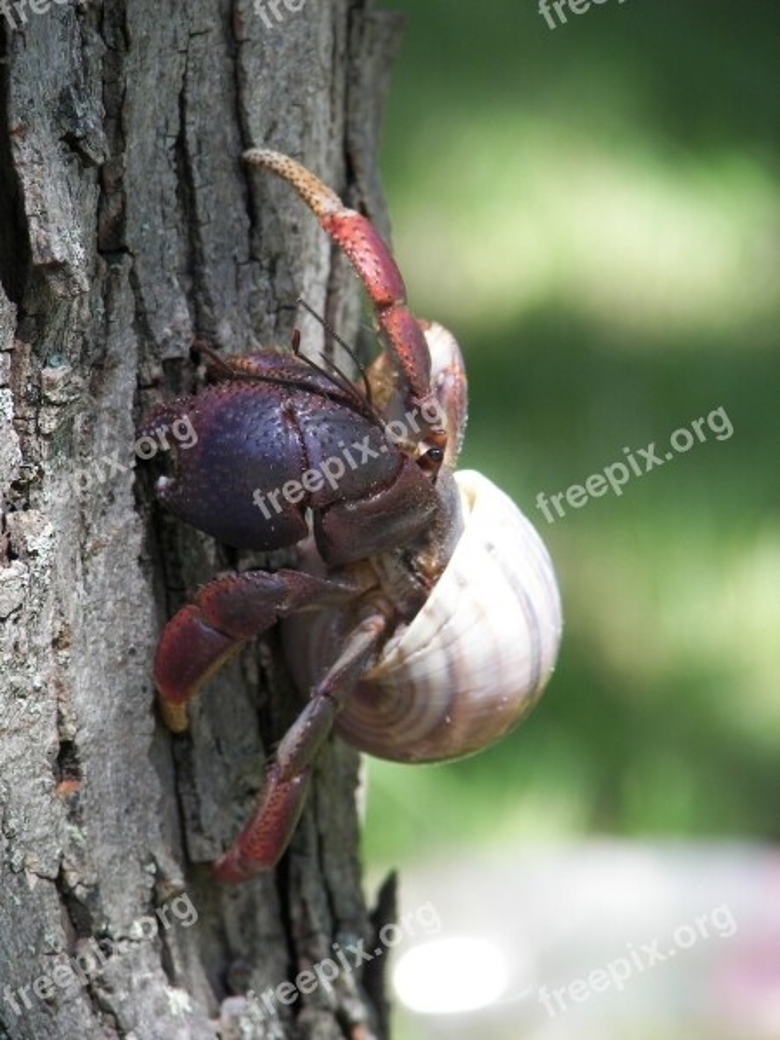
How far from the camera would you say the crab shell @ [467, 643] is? 23.4 centimeters
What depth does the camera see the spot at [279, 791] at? 23.4 centimeters
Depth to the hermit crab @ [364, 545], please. 22.9 centimeters
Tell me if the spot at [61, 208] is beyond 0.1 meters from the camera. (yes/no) Yes
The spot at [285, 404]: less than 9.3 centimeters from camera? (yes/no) No
